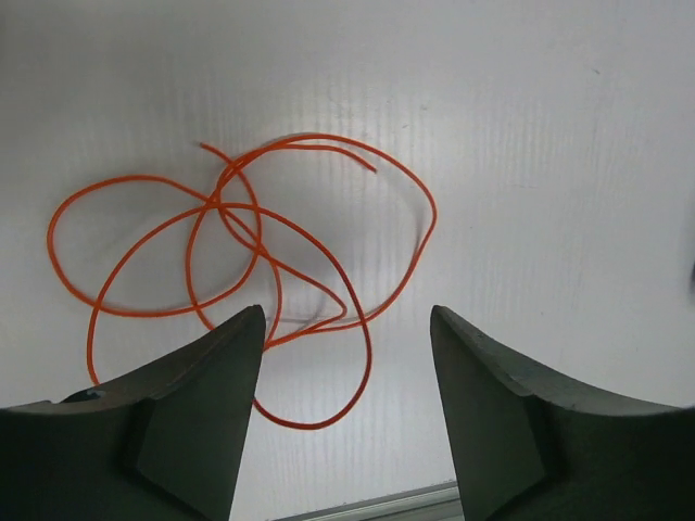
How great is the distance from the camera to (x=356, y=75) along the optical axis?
0.560ft

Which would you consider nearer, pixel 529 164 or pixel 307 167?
pixel 307 167

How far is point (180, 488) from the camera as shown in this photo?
0.080 metres

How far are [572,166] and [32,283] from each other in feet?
0.800

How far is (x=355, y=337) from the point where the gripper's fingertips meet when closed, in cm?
6.0

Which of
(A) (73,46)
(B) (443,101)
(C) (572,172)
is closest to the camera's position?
(A) (73,46)

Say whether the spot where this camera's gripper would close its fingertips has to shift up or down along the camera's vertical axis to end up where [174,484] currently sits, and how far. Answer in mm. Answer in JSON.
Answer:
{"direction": "down", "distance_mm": 23}

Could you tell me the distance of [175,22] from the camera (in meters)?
0.151

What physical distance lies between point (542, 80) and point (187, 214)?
165 mm

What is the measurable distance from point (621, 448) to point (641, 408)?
1.8cm

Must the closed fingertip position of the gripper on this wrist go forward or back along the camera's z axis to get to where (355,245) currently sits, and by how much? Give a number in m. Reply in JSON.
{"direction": "forward", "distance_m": 0.043}

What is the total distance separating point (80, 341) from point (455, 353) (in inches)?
6.07

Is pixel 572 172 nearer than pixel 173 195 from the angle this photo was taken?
No

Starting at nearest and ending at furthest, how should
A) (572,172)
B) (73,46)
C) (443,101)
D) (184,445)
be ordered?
(184,445), (73,46), (443,101), (572,172)

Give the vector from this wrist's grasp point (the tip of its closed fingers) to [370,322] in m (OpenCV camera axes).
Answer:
(0.012, 0.010, 0.057)

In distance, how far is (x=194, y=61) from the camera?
0.512 feet

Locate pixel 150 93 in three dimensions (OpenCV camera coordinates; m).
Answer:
(-0.074, -0.064, 0.156)

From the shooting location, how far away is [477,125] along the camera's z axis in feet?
0.619

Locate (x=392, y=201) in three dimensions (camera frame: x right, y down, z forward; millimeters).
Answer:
(19, -29, 190)

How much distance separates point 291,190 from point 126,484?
5.21 inches

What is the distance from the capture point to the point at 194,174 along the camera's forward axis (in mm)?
168

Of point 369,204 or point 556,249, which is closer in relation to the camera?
point 369,204

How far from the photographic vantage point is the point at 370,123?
0.583ft

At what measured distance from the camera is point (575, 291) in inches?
9.08

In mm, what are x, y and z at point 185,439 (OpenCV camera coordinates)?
(-32, 33, 82)

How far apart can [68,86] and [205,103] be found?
0.152ft

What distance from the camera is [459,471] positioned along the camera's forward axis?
11.4cm
